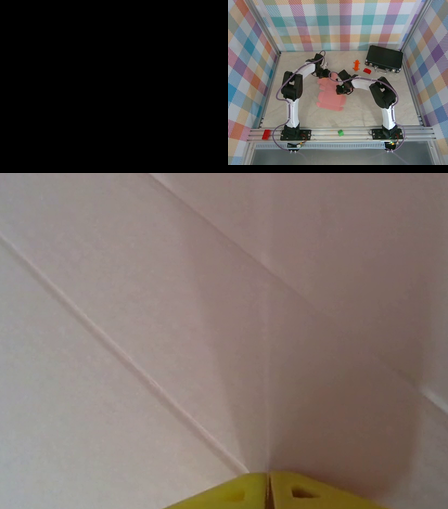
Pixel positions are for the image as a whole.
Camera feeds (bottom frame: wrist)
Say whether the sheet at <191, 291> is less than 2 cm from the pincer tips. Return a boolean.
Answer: false
